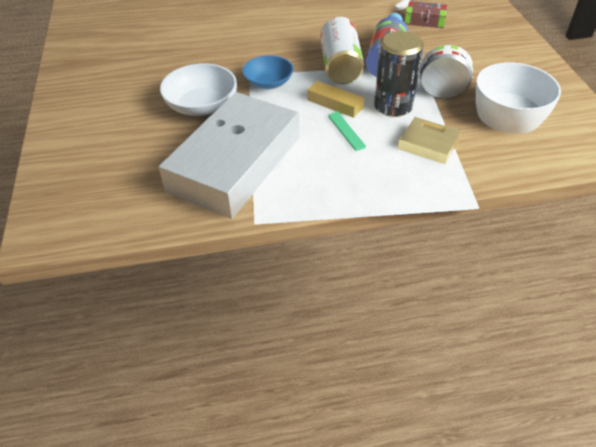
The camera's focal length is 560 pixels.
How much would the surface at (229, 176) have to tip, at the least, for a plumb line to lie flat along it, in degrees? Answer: 90
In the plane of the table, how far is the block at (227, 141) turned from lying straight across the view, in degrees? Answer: 62
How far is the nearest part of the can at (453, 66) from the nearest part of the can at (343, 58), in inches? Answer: 4
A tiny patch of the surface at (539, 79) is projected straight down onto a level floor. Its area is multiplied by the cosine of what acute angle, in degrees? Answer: 83
